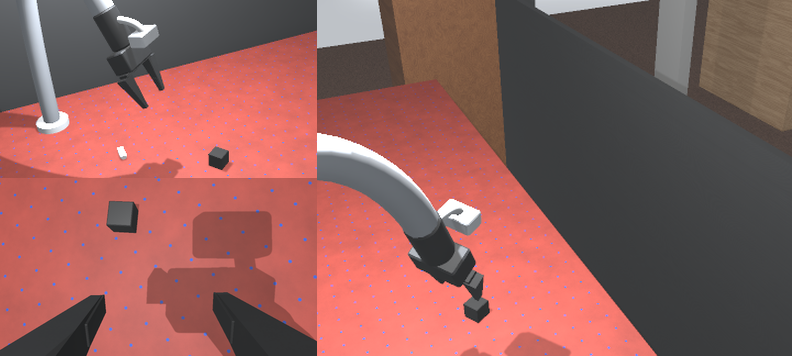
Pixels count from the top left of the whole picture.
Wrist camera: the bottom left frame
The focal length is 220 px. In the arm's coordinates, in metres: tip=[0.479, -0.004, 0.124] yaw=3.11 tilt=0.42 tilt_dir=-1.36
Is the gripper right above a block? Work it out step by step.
Block: at (122, 216)
Where the gripper would land: (173, 298)
Error right in the picture ≈ -0.061 m
Error up in the picture ≈ 0.109 m
Picture right, in the arm's axes = (cos(yaw), sin(yaw)) = (cos(3.11), sin(3.11)) = (-1.000, 0.032)
Picture up, in the arm's axes = (-sin(yaw), cos(yaw)) = (-0.032, -1.000)
Move = error right × picture right + error up × picture up = -0.061 × (-1.000, 0.032) + 0.109 × (-0.032, -1.000) = (0.058, -0.111) m
New position = tip + move = (0.479, -0.004) + (0.058, -0.111) = (0.537, -0.115) m
Distance to move = √(0.058² + (-0.111)²) = 0.125 m
Lined up (within 0.02 m)? 0.125 ≥ 0.02, so no
